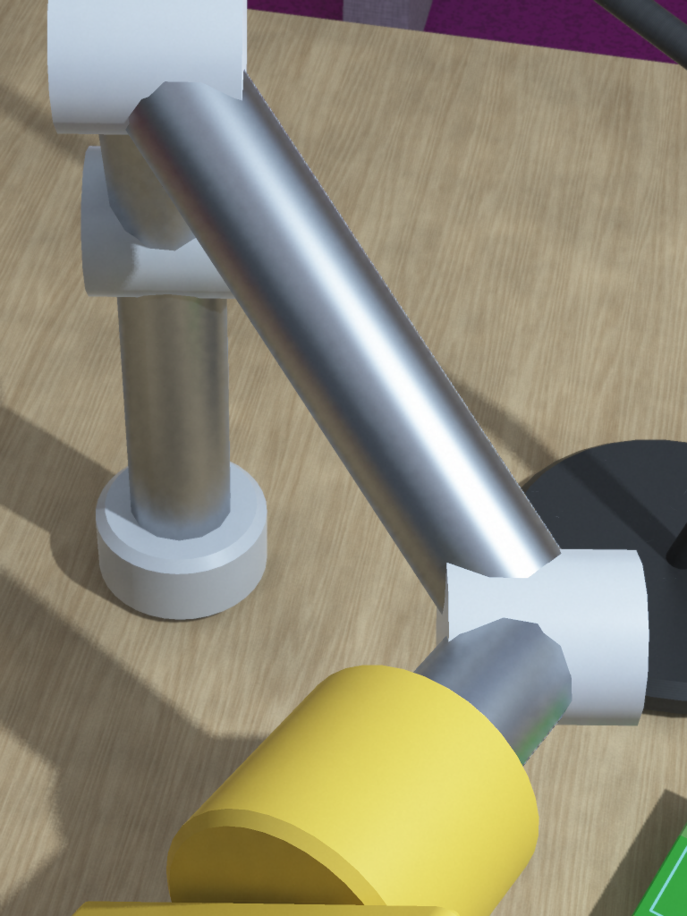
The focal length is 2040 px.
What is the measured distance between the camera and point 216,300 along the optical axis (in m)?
0.732

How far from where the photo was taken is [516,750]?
1.830ft

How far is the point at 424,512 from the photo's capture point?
23.29 inches

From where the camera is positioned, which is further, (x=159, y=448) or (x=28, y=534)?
(x=28, y=534)

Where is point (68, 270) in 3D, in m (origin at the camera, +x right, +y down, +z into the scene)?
(-0.132, -0.090, 0.981)

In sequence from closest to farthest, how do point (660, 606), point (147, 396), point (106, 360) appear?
point (147, 396) < point (660, 606) < point (106, 360)

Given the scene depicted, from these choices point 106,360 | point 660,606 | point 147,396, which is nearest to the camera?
point 147,396

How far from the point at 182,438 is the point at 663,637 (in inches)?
8.04

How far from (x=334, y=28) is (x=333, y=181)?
0.465 feet

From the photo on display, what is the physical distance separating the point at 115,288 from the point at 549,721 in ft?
0.774

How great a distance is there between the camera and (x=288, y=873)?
492mm

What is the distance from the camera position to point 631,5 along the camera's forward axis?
2.273ft

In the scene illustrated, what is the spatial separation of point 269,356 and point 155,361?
0.200m

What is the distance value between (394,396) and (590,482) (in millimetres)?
284

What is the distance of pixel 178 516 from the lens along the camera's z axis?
79.8 centimetres

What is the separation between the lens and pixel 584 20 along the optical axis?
2.728 m

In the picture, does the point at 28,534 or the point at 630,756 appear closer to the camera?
the point at 630,756

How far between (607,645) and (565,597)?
1.8 centimetres

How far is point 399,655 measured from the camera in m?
0.814

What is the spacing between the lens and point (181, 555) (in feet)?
2.630

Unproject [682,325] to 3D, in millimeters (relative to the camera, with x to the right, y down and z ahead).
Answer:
(160, -63, 964)

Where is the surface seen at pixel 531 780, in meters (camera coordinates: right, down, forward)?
(0.071, 0.122, 0.772)

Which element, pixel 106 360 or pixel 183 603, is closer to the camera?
pixel 183 603
